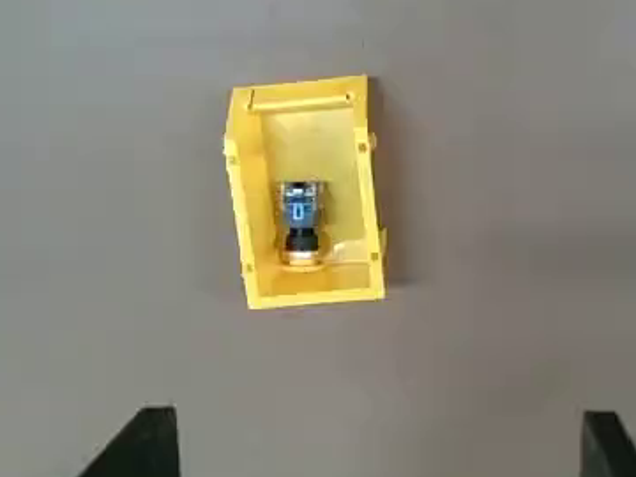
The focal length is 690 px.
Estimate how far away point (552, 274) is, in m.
0.632
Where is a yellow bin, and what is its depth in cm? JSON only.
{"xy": [294, 131], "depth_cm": 59.9}
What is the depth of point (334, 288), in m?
0.563
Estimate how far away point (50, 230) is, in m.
0.630
